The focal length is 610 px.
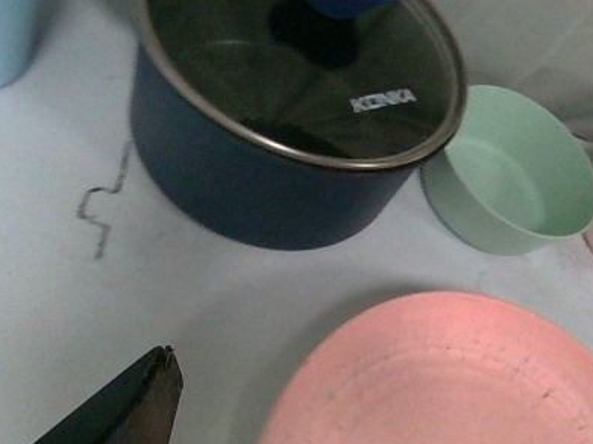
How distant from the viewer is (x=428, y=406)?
29.1cm

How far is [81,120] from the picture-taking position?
32.9cm

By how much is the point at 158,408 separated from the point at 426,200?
0.305 metres

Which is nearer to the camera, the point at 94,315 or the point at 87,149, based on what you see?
the point at 94,315

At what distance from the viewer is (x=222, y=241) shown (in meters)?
0.317

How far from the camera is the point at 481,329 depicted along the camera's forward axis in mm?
307

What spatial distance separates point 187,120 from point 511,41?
23.4cm

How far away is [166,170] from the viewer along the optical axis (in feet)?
0.986

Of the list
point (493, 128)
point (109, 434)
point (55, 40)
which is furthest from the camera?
point (493, 128)

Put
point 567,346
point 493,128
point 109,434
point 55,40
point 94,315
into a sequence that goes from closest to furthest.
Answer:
point 109,434
point 94,315
point 567,346
point 55,40
point 493,128

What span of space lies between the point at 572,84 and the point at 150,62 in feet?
1.005

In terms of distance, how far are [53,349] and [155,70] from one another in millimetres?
123

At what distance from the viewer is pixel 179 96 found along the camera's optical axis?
0.247 metres

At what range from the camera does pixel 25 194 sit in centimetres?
29.7

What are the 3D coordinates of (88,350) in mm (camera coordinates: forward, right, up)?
(267, -88, -55)

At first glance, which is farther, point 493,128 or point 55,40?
point 493,128

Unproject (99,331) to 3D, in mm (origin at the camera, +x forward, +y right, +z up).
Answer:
(273, -85, -48)

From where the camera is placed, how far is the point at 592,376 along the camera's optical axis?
0.305 metres

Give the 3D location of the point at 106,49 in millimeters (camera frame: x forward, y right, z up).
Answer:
(360, -108, 99)

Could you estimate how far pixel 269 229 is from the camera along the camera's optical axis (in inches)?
11.86

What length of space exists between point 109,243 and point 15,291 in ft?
0.150

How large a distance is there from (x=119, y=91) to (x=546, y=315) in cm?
28.6
